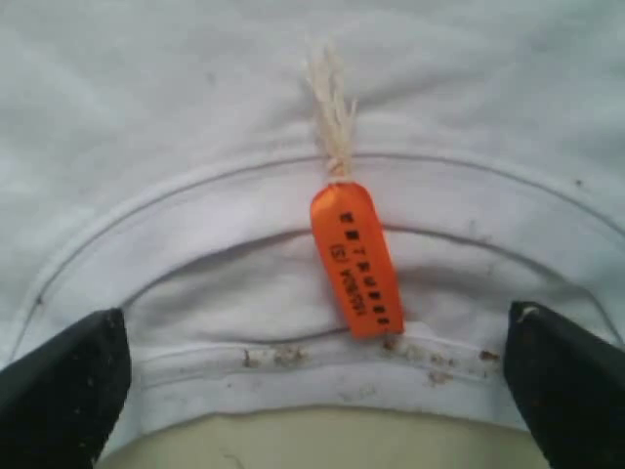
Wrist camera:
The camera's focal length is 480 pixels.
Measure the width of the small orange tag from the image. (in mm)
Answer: 15 millimetres
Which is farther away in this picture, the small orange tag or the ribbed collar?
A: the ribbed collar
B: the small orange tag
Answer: A
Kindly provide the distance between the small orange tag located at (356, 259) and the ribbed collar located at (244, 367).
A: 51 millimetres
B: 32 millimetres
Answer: A
